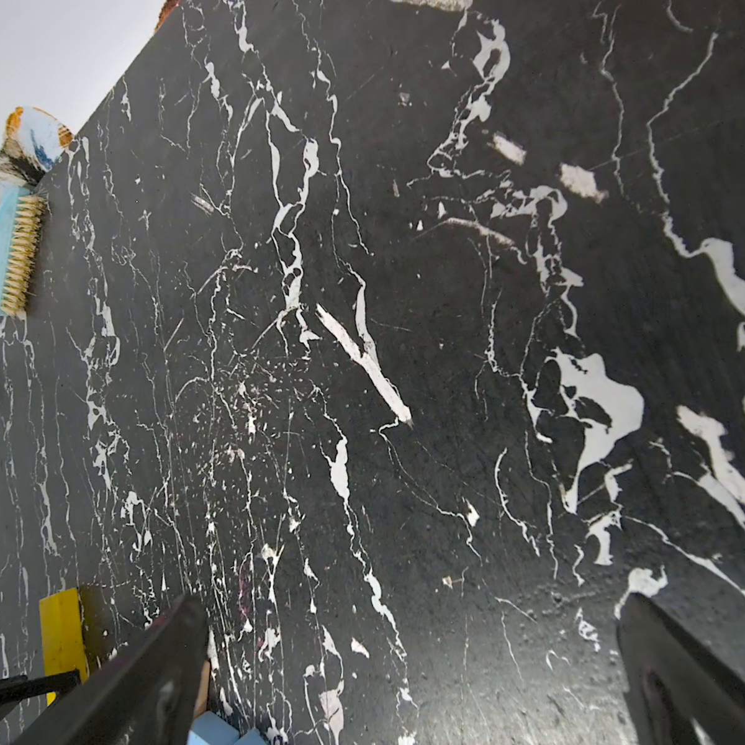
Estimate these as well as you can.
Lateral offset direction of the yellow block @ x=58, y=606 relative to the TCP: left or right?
Easy: left.
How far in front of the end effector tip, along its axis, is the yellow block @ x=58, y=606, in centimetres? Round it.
Around 15 centimetres to go.
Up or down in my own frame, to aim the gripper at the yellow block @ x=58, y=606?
The gripper should go down.
